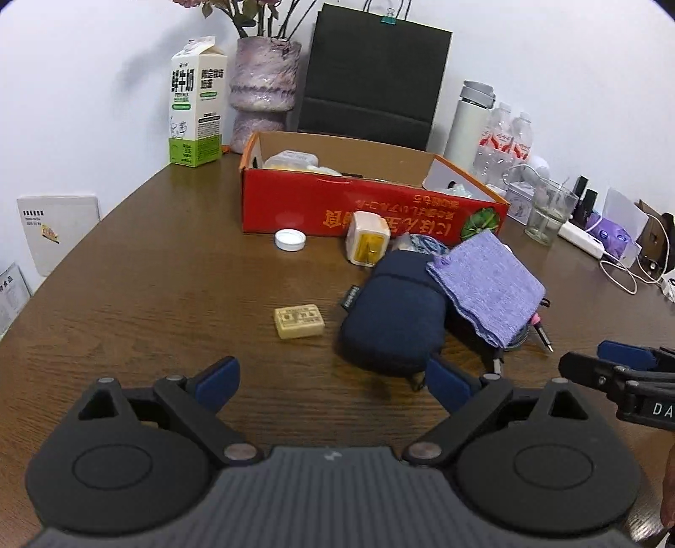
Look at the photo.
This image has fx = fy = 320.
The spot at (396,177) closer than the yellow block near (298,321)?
No.

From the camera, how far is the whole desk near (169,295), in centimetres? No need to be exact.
That's 23cm.

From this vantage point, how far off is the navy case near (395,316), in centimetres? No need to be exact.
20cm, roughly.

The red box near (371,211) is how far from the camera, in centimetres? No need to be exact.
About 32cm from the camera.

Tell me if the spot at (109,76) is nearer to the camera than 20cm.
No.

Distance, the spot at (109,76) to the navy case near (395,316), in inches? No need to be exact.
Just about 33in.

